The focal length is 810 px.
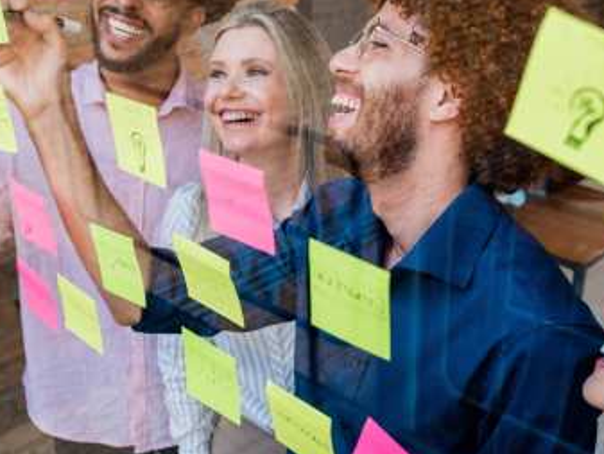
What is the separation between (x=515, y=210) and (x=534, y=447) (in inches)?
9.0

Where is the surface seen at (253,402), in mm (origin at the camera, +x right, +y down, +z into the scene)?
(-64, 234, 1083)

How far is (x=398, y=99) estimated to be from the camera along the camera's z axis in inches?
27.0

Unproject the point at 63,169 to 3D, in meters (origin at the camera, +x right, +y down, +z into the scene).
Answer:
(-0.35, -0.09, 1.22)

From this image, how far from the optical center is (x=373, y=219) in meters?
0.77

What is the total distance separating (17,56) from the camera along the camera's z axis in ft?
3.94

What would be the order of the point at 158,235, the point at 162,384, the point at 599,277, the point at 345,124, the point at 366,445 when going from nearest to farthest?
the point at 599,277 < the point at 345,124 < the point at 366,445 < the point at 158,235 < the point at 162,384

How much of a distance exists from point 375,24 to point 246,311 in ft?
1.44

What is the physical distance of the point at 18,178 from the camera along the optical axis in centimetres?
135

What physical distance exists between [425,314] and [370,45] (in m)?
0.25

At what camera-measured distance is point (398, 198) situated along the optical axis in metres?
0.74

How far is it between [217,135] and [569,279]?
45 centimetres

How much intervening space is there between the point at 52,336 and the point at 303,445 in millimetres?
632

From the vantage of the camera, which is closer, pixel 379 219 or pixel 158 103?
pixel 379 219

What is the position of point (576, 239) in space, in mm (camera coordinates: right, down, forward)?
(199, 9, 576)

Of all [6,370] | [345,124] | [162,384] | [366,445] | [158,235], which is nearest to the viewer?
[345,124]

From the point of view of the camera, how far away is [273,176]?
0.84 m

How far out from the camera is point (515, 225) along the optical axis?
2.06 ft

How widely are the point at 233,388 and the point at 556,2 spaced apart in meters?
0.74

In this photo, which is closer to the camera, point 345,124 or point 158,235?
point 345,124

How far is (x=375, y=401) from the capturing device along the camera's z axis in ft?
2.81

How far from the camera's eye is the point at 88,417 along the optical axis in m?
1.49
